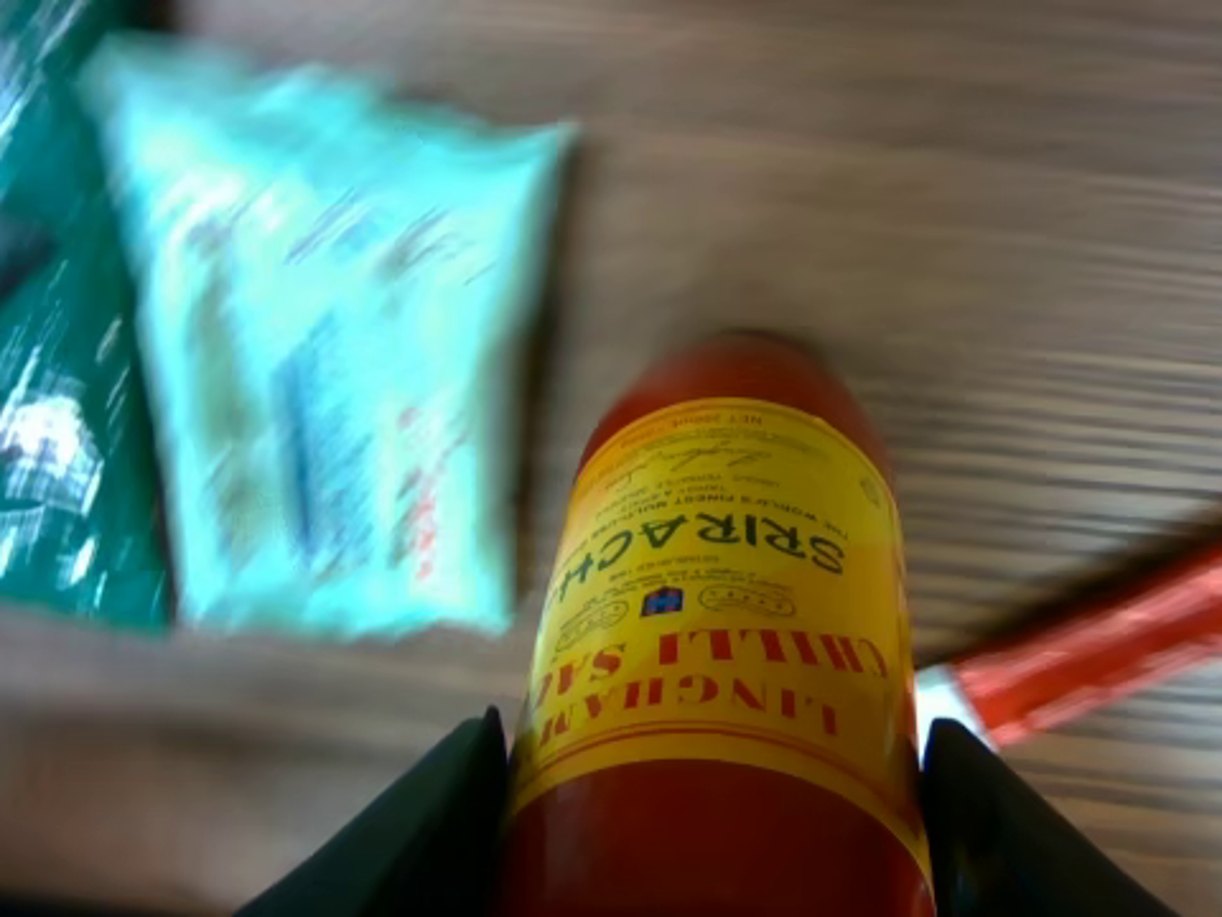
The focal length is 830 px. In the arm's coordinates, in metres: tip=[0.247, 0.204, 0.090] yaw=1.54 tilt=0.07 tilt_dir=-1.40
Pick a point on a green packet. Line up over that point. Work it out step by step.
Green packet: at (34, 487)
Going straight down, the gripper lands at: (745, 415)
Error right in the picture ≈ -0.169 m
Error up in the picture ≈ -0.018 m
Picture right, in the arm's axes = (cos(yaw), sin(yaw)) = (cos(1.54), sin(1.54)) = (0.031, 1.000)
Picture up, in the arm's axes = (-sin(yaw), cos(yaw)) = (-1.000, 0.031)
Move = error right × picture right + error up × picture up = -0.169 × (0.031, 1.000) + (-0.018) × (-1.000, 0.031) = (0.013, -0.170) m
Target = tip + move = (0.247, 0.204) + (0.013, -0.170) = (0.260, 0.034) m
Distance to move = √(0.013² + (-0.170)²) = 0.170 m
Already lined up (within 0.02 m)? 0.170 ≥ 0.02, so no
